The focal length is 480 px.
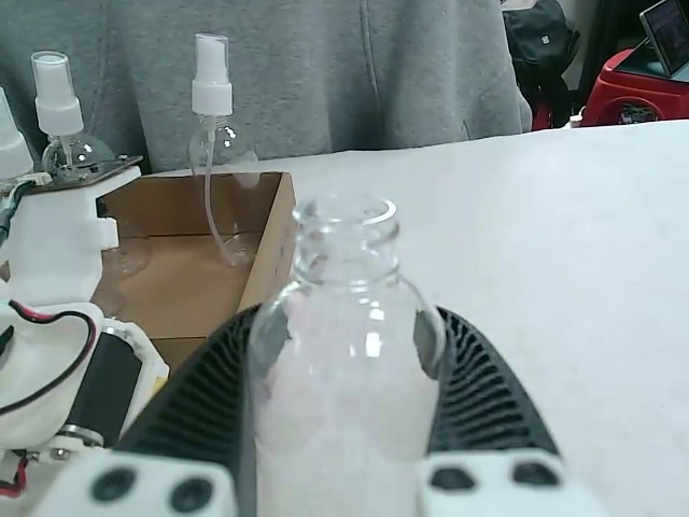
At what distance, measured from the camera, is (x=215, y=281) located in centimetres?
33.7

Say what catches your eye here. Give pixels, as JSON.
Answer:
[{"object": "upright uncapped bottle", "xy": [345, 269]}]

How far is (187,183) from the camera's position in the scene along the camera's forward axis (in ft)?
1.156

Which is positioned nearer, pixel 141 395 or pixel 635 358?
pixel 141 395

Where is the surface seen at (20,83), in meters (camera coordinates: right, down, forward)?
(-0.300, -0.158, 0.435)

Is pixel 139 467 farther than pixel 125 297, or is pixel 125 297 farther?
pixel 125 297

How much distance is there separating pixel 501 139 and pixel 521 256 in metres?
0.190

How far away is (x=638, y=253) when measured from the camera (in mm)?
335

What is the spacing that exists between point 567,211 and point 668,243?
0.231 feet

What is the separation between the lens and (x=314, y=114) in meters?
0.447

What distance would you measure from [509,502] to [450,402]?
0.090 ft

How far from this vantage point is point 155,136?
43.5cm

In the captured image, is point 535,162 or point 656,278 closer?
point 656,278

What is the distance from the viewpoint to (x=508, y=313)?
0.970 feet

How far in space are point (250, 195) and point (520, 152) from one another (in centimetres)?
26.1

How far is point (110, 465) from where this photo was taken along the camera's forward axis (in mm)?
74

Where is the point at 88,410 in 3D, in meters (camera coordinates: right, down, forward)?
(-0.080, 0.046, 0.147)

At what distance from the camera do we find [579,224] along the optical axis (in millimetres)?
364
